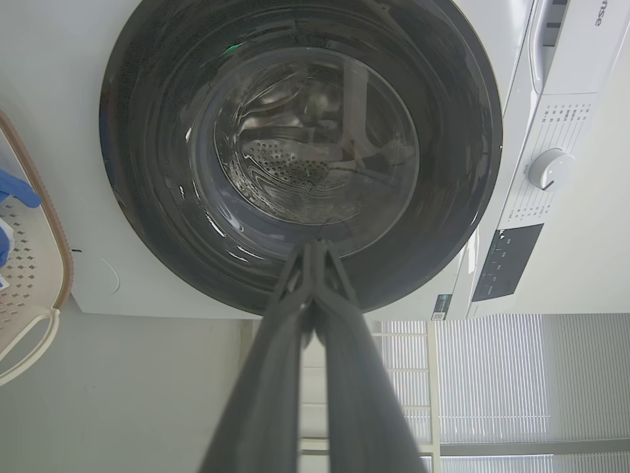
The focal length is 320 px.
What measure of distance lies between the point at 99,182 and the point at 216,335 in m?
1.12

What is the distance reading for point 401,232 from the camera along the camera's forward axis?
471mm

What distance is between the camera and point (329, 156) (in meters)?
0.47

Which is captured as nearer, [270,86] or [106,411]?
[270,86]

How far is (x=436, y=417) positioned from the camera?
168.8cm

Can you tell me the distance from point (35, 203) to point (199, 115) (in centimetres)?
21.4

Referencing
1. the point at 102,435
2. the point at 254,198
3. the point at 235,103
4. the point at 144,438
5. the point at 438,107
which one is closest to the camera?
the point at 438,107

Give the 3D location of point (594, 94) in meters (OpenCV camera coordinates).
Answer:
(0.360, -0.183, 0.387)

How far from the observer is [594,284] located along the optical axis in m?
0.60

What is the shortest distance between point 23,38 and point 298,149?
13.84 inches

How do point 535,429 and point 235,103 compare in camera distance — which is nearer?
point 235,103

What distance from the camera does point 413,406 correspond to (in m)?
1.70

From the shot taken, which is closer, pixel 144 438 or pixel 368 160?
pixel 368 160

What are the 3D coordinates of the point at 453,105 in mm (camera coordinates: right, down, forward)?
(161, -153, 367)

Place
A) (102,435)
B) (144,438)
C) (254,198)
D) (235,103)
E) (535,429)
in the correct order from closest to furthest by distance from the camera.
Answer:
(235,103), (254,198), (102,435), (144,438), (535,429)

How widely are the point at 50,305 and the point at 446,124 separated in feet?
1.86

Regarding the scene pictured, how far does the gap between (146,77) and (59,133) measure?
173 mm

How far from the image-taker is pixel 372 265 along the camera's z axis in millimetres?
499

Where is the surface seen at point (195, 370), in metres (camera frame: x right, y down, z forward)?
(-0.456, 0.507, 1.249)

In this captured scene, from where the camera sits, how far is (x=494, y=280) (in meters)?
0.56

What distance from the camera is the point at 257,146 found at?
0.48m

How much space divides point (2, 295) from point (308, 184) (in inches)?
17.65

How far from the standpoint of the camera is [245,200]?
0.52 meters
